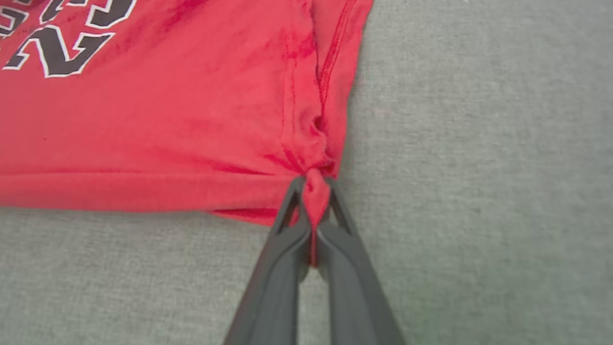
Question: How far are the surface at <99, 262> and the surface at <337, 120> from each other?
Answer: Roughly 0.123 meters.

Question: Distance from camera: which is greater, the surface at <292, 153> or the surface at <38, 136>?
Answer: It would be the surface at <38, 136>.

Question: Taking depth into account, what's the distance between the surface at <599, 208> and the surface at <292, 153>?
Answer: Around 0.128 meters.

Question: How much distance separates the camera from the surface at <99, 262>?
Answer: About 0.138 meters from the camera.

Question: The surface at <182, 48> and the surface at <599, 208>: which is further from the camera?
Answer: The surface at <182, 48>, by depth.

